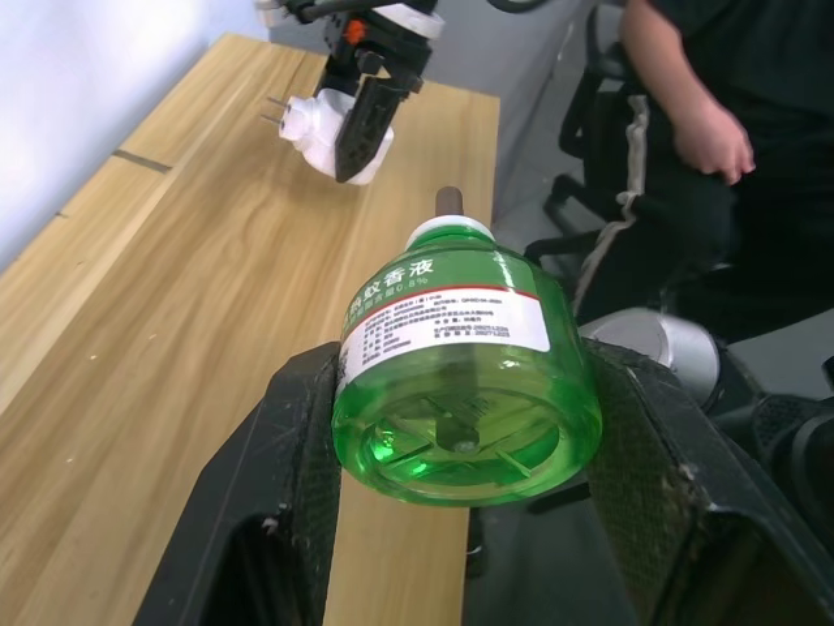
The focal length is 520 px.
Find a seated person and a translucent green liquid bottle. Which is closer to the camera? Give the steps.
Seated person: pixel (691, 118), depth ≈ 82.8 cm
Translucent green liquid bottle: pixel (456, 380), depth ≈ 7.0 cm
Comparison: 7.0 < 82.8
Closer: translucent green liquid bottle
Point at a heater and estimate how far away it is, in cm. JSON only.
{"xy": [326, 132], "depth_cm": 33.0}
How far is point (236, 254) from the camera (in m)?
0.350
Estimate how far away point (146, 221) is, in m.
0.347
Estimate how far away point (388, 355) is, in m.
0.075
